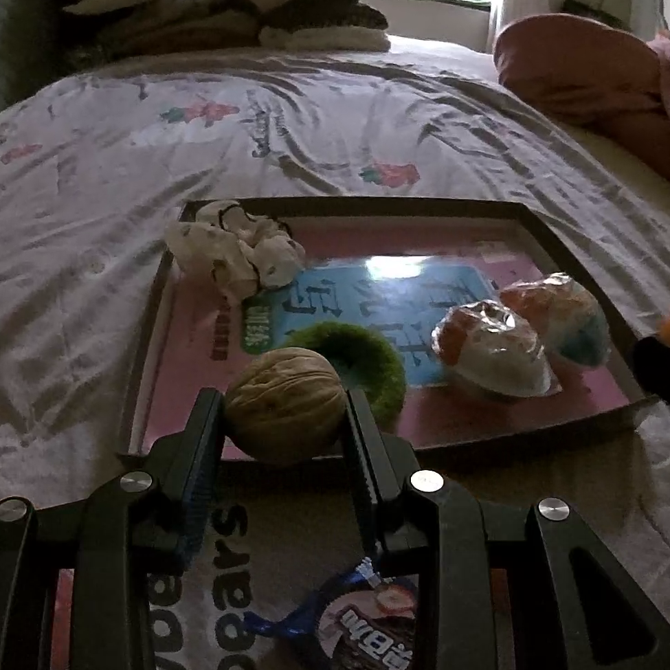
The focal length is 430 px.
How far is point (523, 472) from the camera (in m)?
0.182
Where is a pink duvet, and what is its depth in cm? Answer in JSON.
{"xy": [585, 57], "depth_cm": 60.5}
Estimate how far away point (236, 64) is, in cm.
78.4
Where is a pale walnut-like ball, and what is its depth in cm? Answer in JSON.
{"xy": [286, 404], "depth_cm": 10.4}
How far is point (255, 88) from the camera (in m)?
0.659
